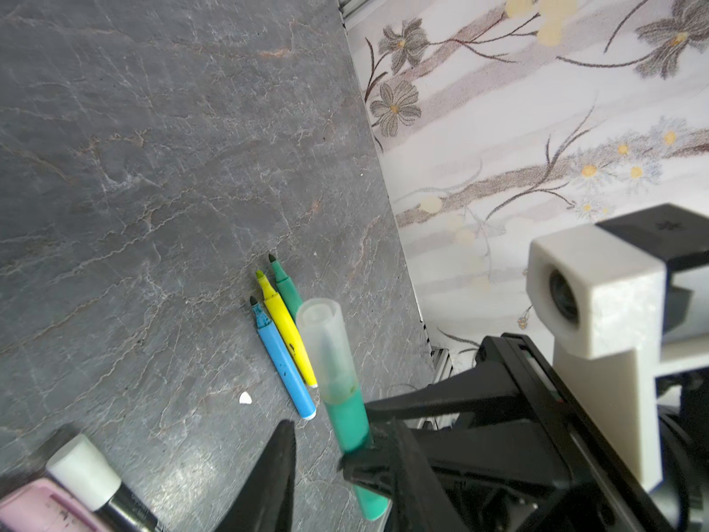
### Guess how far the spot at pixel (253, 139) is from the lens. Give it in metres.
0.295 m

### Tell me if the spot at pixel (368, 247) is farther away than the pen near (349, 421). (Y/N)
Y

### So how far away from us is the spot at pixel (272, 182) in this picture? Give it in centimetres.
30.7 cm

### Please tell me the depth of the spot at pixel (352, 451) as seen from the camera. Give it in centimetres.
12.2 cm

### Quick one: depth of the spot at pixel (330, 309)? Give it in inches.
4.0 in

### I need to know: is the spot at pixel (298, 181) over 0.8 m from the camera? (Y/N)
N

